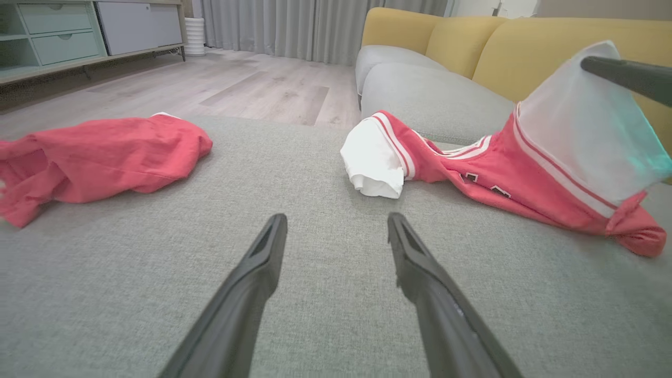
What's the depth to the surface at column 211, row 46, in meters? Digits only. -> 3.40
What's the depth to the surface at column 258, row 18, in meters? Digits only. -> 3.19
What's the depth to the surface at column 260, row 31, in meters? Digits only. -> 3.28
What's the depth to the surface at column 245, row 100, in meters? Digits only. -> 1.70
